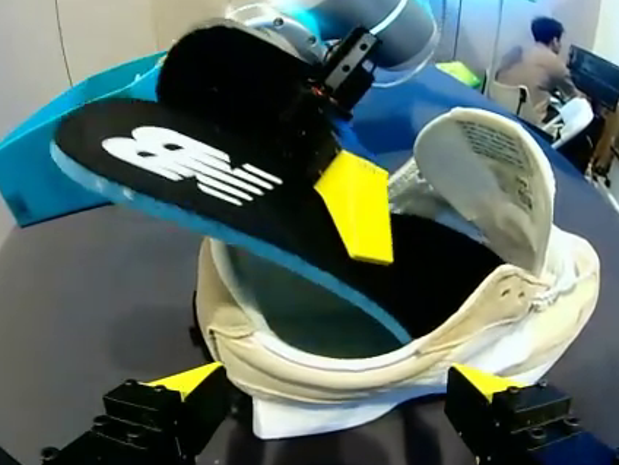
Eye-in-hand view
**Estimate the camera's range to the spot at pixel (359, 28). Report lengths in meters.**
about 0.13 m

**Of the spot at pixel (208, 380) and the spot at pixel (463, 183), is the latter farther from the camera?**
yes

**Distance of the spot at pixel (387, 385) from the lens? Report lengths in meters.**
about 0.11 m

